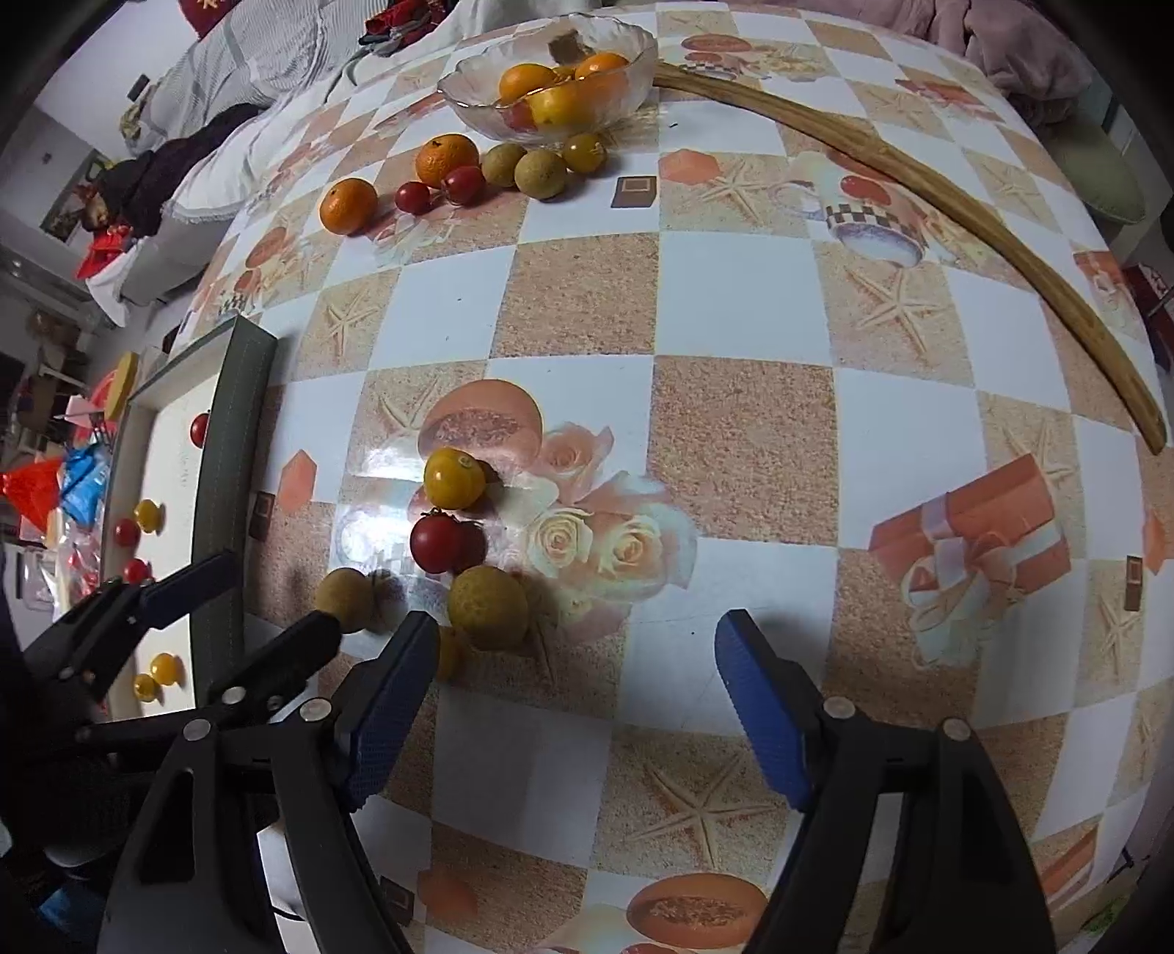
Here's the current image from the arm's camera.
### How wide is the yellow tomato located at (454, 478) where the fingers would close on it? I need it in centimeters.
A gripper closing on the yellow tomato located at (454, 478) needs an opening of about 2.2cm.

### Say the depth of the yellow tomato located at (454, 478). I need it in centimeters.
In camera coordinates, the yellow tomato located at (454, 478) has a depth of 14.9cm.

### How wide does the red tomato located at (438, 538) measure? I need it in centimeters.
A grasp on the red tomato located at (438, 538) requires a jaw opening of about 1.9cm.

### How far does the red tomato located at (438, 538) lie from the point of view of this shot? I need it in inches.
In camera coordinates, the red tomato located at (438, 538) has a depth of 5.8in.

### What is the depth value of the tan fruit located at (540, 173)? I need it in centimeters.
In this image, the depth of the tan fruit located at (540, 173) is roughly 17.0cm.

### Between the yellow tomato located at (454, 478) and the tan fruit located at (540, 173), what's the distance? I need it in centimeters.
The straight-line distance between the yellow tomato located at (454, 478) and the tan fruit located at (540, 173) is 14.8cm.

